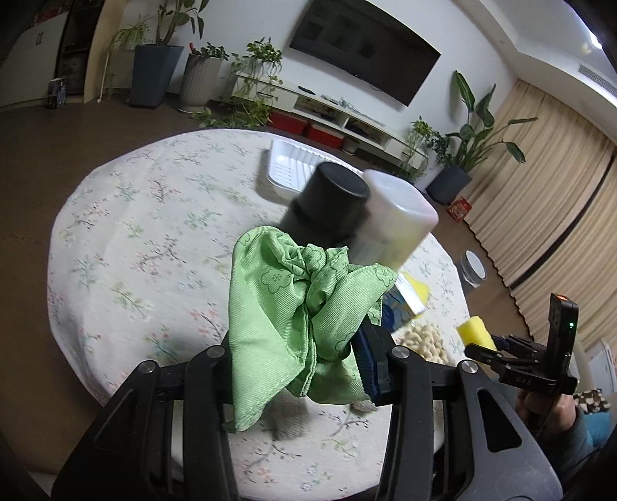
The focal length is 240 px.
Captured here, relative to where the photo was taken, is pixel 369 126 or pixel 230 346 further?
pixel 369 126

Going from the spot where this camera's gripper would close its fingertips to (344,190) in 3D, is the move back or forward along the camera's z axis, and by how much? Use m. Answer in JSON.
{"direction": "forward", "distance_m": 0.090}

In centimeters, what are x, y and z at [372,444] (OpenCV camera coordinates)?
(6.1, 18.3, 15.6)

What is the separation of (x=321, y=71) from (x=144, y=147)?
80.20 inches

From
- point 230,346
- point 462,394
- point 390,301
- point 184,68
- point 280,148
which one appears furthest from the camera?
point 184,68

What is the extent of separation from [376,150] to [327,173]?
2.356 meters

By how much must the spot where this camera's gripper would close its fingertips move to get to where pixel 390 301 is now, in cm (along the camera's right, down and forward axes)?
(8.5, 2.1, 9.4)

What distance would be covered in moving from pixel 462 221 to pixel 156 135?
10.988 feet

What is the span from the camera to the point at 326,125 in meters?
1.969

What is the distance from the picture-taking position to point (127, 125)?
1.107 meters

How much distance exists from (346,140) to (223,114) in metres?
1.161

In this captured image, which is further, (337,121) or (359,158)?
(359,158)

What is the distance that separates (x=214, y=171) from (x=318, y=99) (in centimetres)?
176.6

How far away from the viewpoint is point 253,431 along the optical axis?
0.135 m

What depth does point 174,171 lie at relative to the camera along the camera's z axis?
29.4cm

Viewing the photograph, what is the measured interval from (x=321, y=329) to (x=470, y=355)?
24.8 centimetres

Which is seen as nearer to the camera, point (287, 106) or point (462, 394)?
point (462, 394)

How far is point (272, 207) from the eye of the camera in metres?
0.331

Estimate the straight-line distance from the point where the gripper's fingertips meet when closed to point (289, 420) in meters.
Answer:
0.108

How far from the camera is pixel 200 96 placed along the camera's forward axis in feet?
4.627

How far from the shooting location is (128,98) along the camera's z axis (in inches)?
52.60

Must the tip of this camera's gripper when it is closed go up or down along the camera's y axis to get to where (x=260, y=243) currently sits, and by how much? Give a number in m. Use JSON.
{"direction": "up", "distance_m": 0.036}

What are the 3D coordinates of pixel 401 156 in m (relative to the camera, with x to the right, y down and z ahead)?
(0.955, -0.904, 2.147)

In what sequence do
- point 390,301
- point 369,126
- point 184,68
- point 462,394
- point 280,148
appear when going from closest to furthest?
point 462,394
point 390,301
point 280,148
point 184,68
point 369,126

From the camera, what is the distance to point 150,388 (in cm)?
5.2

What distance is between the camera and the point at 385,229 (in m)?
0.258

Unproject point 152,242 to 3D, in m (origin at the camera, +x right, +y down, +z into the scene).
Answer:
(-0.158, -0.004, 0.208)
